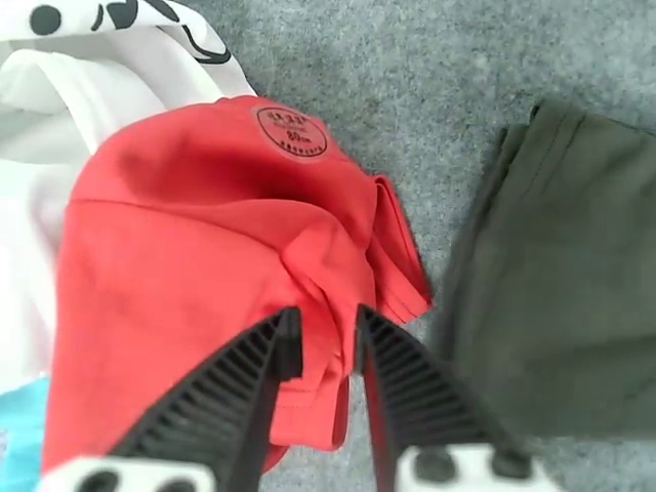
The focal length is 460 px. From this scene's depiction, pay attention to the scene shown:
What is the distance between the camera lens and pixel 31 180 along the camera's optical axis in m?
0.120

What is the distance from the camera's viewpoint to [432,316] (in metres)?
0.250

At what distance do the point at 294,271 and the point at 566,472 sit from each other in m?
0.208

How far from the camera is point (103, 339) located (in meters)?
0.117

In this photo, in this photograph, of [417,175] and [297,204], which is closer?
[297,204]

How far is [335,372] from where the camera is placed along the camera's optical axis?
18.7 cm

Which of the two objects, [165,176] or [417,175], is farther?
[417,175]

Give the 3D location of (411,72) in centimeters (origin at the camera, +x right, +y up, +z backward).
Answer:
(4.2, 8.6, -23.0)

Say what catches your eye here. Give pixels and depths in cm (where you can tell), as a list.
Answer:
- blue shirt (21, 432)
- dark shirt (554, 288): 24.5 cm
- red shirt (186, 236): 12.4 cm

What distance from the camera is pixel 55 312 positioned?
0.112 metres

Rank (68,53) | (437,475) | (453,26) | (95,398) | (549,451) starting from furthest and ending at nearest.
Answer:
(549,451), (453,26), (68,53), (95,398), (437,475)

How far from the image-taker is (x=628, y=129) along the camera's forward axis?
0.232 metres

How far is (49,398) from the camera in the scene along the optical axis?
0.114 metres

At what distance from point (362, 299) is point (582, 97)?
15.4 cm

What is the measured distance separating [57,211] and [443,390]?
10.4cm

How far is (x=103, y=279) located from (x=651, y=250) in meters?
0.258

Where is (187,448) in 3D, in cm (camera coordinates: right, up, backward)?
(-2.4, -3.4, -7.9)

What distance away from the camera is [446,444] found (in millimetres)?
79
